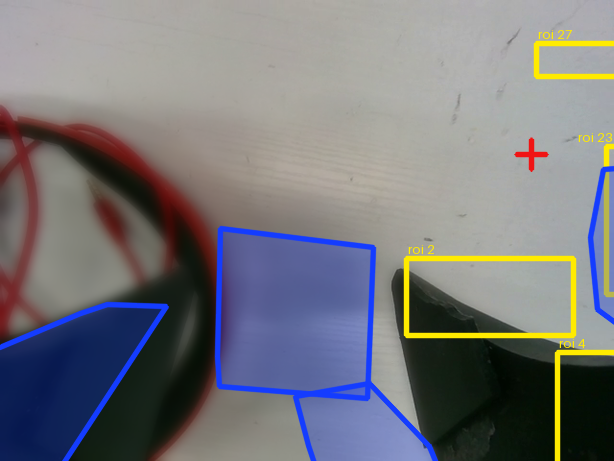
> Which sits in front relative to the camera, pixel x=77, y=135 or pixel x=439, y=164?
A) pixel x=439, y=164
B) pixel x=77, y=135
B
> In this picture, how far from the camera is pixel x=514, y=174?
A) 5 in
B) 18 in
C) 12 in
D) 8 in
D
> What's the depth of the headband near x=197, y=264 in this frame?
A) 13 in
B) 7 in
B
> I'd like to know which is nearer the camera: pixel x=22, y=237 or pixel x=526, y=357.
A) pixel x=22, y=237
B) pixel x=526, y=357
B
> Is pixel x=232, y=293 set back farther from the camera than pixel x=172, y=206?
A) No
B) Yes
B
